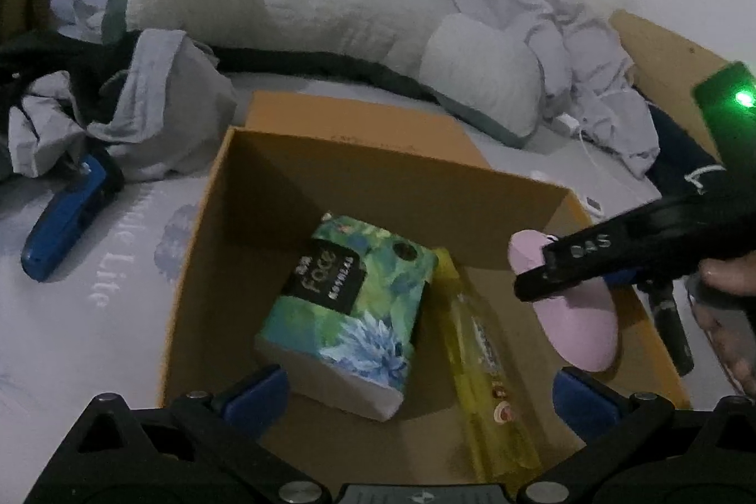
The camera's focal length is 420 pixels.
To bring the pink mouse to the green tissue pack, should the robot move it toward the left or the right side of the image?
left

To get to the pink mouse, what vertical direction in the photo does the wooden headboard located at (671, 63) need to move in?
down

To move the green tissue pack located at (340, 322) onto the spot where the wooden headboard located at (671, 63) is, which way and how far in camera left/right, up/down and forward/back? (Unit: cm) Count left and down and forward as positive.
(-86.7, -73.0, 83.2)

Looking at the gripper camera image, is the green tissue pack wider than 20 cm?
no

